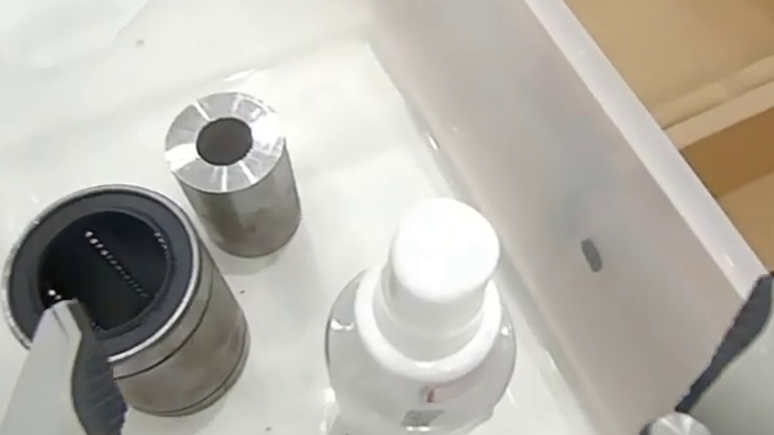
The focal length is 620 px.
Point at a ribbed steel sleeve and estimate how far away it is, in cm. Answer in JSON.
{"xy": [180, 344], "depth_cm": 15.8}
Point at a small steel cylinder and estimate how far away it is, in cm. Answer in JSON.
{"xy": [235, 174], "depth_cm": 19.2}
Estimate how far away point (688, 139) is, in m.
0.177
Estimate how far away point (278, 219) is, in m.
0.217
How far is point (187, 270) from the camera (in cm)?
15.6
